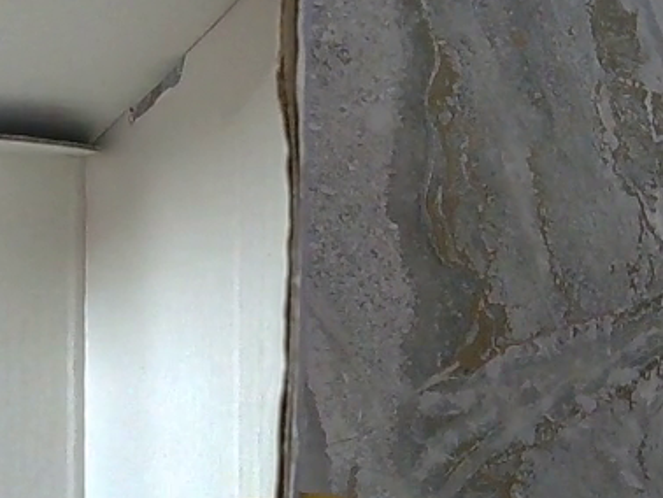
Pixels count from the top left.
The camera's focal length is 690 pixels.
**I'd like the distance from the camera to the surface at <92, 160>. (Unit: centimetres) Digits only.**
22

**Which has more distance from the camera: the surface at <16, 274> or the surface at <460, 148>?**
surface at <460, 148>

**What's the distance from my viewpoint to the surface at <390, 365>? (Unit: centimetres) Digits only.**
25

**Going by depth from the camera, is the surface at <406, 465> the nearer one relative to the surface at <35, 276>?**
no

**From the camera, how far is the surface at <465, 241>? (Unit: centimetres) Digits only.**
27

